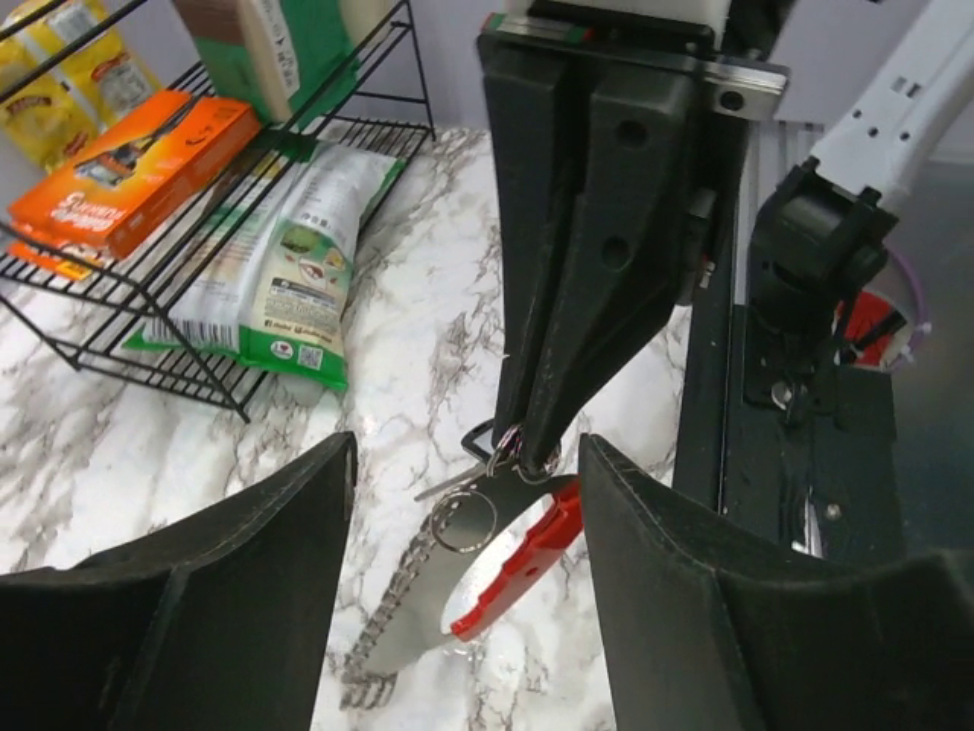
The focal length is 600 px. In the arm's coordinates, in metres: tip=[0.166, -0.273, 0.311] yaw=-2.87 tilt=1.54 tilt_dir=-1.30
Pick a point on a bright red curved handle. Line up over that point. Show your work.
Bright red curved handle: at (550, 539)
Where the gripper would land: (523, 683)
Offset right in the image ≈ 0.021 m
Offset up in the image ≈ 0.022 m
Image right, in the arm's axes = (cos(yaw), sin(yaw)) = (cos(-2.87), sin(-2.87)) = (-0.963, -0.268)
Image up, in the arm's axes = (-sin(yaw), cos(yaw)) = (0.268, -0.963)
Move = offset right × image right + offset up × image up = 0.021 × (-0.963, -0.268) + 0.022 × (0.268, -0.963) = (-0.014, -0.027) m
Target = tip + move = (0.166, -0.273) + (-0.014, -0.027) = (0.152, -0.300) m
Length of the move = √((-0.014)² + (-0.027)²) = 0.030 m
Lined up before moving (within 0.02 m)? 0.030 ≥ 0.02, so no
